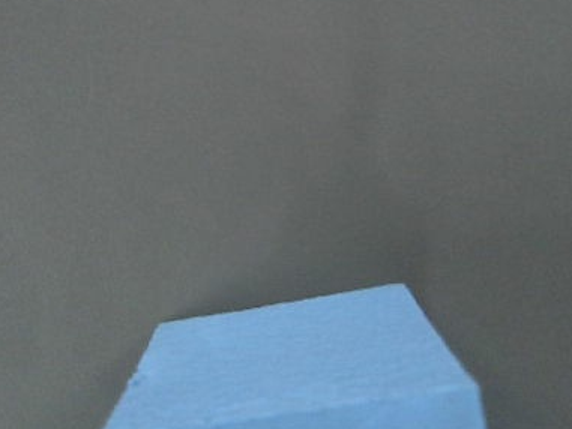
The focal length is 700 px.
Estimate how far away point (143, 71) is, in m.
0.168
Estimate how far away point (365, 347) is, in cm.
12.8
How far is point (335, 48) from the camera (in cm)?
16.5
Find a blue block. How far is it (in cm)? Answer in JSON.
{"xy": [340, 387], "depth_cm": 11.3}
